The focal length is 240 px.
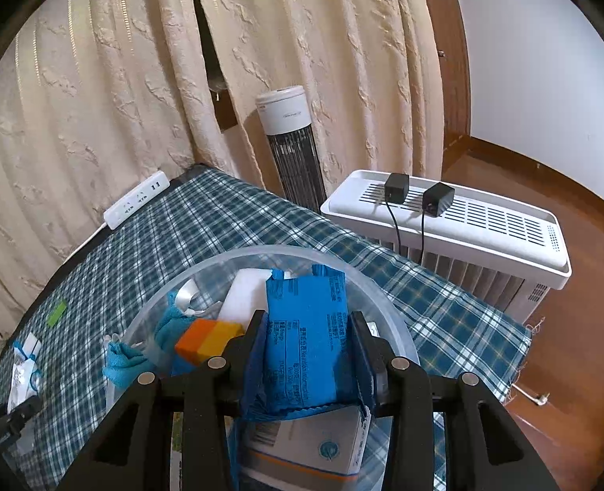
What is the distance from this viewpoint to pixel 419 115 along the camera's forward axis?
0.854 metres

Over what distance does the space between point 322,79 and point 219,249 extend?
62.6cm

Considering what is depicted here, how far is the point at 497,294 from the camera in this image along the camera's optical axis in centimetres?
39.1

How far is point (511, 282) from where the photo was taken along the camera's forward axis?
347 millimetres

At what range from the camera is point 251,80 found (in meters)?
0.520

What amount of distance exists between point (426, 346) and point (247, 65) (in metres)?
0.677

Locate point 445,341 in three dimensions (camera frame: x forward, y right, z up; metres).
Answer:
(0.131, 0.094, -0.062)

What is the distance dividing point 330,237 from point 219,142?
1.379 ft

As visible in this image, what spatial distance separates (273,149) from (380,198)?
0.944 feet

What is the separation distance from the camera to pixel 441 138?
94.7cm

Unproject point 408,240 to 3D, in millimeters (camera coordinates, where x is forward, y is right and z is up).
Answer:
(408, 191, 11)

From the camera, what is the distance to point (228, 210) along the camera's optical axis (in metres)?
0.331

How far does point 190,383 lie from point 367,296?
4.42 inches

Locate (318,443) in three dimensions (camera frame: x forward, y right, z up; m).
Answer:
(0.087, 0.008, -0.093)

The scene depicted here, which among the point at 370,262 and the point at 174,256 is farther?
the point at 174,256

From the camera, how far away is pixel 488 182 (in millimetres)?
1458

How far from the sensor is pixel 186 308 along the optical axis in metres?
0.165

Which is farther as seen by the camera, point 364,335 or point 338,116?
point 338,116

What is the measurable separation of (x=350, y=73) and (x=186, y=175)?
0.565 m

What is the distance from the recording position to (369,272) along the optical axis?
193mm

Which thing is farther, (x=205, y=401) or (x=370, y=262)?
(x=370, y=262)

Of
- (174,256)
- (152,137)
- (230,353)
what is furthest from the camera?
(152,137)

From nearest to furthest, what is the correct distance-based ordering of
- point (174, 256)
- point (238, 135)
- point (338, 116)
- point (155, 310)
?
point (155, 310), point (174, 256), point (238, 135), point (338, 116)
